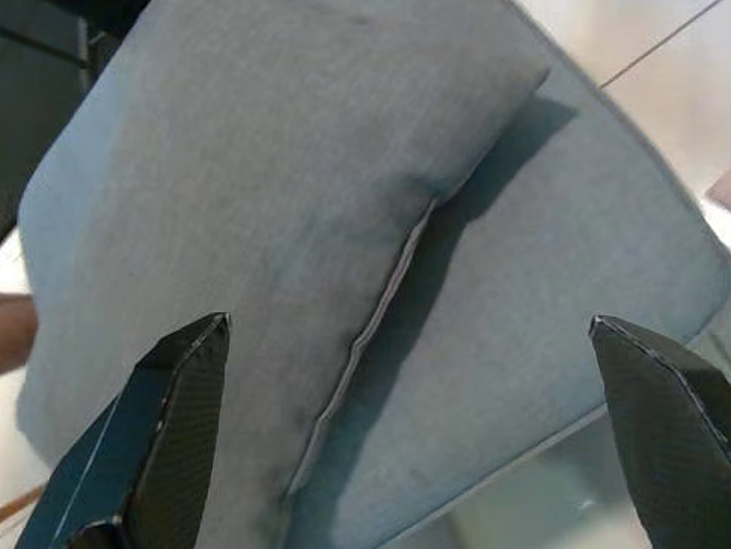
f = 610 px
### point (110, 501) further from lens than point (154, 100)
True or false?
False.

### What depth would a depth sensor at the camera report for the seat seen at (605, 276)? Report lengths in mm.
333 mm.

### The pillow seen at (273, 202) — depth? Report lengths in mm.
316 mm.

